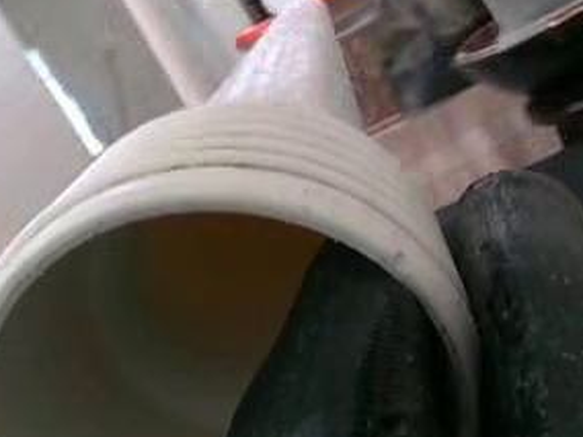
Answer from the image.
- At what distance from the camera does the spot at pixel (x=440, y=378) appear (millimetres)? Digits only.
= 69
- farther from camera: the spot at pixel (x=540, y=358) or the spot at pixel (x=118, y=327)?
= spot at pixel (x=118, y=327)
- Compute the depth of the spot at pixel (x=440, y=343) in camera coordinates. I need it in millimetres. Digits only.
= 69
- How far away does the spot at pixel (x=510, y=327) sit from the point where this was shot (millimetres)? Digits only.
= 67
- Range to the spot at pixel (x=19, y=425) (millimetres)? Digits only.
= 82
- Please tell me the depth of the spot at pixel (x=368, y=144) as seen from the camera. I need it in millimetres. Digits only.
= 87
